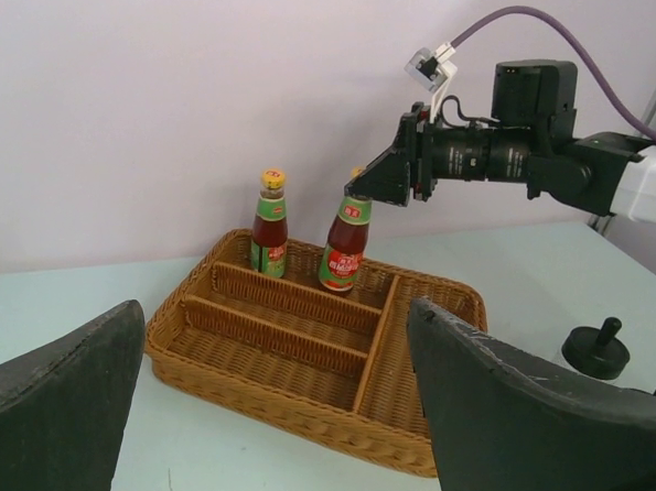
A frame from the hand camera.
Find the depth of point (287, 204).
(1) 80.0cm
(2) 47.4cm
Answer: 1
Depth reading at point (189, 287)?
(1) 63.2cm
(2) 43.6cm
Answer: 1
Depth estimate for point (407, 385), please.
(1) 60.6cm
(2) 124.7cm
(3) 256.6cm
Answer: 1
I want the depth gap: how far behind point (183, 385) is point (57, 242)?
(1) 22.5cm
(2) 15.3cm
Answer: 2
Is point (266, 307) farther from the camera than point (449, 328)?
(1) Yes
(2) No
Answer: 1
